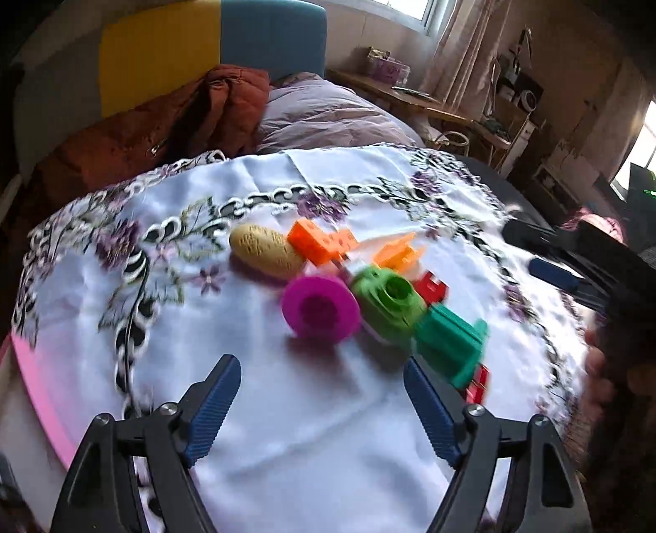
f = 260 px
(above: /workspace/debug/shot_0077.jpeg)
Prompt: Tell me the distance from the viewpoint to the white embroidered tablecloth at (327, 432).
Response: roughly 14.5 cm

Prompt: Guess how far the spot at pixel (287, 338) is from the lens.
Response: roughly 18.3 cm

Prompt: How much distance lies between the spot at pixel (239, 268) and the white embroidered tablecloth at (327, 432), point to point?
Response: roughly 14.9 cm

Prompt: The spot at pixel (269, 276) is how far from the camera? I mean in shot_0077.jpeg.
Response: roughly 21.4 cm

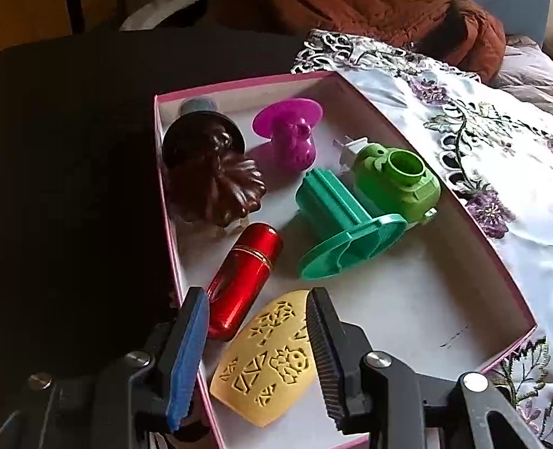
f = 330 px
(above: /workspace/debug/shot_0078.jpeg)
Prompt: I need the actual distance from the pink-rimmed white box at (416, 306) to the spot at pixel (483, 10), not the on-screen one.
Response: roughly 85.5 cm

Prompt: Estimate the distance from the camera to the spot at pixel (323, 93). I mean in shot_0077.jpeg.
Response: roughly 52.3 cm

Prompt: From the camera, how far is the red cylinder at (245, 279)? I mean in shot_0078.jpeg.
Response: roughly 17.3 cm

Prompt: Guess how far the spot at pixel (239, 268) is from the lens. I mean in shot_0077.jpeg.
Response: roughly 21.1 cm

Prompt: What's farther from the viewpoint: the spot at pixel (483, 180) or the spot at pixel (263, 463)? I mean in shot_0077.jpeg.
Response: the spot at pixel (483, 180)

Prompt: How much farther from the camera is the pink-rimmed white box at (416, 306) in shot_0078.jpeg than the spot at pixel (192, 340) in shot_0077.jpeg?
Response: 2.6 cm

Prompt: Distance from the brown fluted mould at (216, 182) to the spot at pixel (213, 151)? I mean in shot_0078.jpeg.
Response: roughly 2.1 cm

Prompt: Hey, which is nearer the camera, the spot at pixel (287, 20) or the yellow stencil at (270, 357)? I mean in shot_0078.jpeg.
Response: the yellow stencil at (270, 357)

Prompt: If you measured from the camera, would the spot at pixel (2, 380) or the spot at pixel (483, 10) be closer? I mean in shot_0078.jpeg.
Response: the spot at pixel (2, 380)

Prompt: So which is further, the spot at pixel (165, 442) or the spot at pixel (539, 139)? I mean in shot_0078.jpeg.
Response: the spot at pixel (539, 139)

